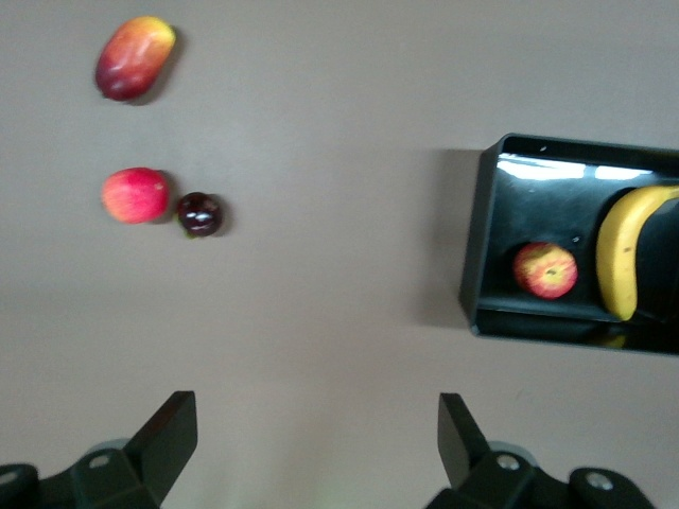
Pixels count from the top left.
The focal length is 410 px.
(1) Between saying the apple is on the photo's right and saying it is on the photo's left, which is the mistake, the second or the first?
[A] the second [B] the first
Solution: [A]
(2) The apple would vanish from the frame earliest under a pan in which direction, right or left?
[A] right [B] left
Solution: [B]
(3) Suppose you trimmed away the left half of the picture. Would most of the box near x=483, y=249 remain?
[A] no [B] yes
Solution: [B]
